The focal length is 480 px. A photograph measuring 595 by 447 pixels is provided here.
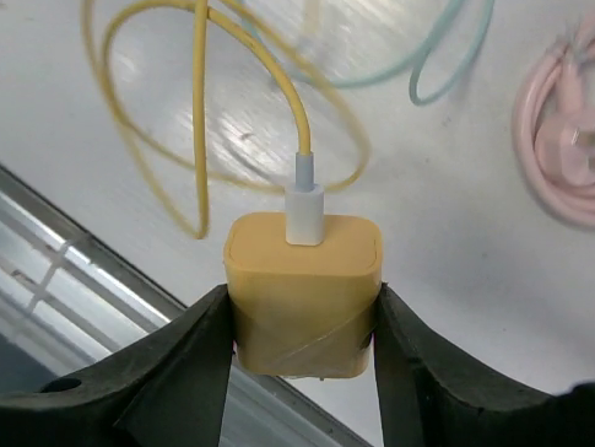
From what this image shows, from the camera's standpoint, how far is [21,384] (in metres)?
0.342

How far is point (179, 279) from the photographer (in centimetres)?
30.1

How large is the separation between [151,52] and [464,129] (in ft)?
0.579

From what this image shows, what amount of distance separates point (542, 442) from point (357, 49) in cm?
23.9

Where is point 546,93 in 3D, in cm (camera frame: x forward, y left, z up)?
(23.0, -12.2, 6.3)

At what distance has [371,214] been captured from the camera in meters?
0.267

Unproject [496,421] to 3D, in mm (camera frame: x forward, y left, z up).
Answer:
(44, -19, -19)

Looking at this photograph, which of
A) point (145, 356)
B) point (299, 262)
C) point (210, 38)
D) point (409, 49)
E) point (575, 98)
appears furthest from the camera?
point (210, 38)

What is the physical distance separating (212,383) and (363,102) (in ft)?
0.593

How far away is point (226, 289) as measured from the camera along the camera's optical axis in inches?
5.49

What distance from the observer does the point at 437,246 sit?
0.263 metres

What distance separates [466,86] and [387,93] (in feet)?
0.133

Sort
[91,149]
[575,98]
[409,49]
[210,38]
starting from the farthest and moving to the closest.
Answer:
1. [91,149]
2. [210,38]
3. [409,49]
4. [575,98]

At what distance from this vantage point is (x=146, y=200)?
29.4 cm

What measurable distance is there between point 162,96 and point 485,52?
17.5cm

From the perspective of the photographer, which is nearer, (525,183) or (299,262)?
(299,262)

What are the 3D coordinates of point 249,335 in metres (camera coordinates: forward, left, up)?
(0.134, 0.013, -0.031)

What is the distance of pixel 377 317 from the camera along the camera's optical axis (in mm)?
128

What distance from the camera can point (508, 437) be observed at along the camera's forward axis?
44 mm

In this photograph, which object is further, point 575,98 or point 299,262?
point 575,98

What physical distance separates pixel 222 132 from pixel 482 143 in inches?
5.57

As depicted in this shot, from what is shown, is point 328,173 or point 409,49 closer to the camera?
point 409,49

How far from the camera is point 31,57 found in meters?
0.291
